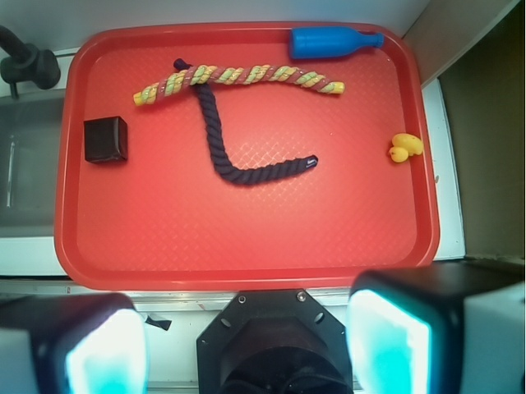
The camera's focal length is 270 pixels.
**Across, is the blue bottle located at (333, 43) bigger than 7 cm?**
Nope.

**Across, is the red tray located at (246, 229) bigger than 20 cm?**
Yep.

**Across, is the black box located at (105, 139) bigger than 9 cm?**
Nope.

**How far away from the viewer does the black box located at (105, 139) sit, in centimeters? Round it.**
28 cm.

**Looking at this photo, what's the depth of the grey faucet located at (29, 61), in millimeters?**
277 mm.

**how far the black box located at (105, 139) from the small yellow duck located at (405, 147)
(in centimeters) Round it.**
32 cm.

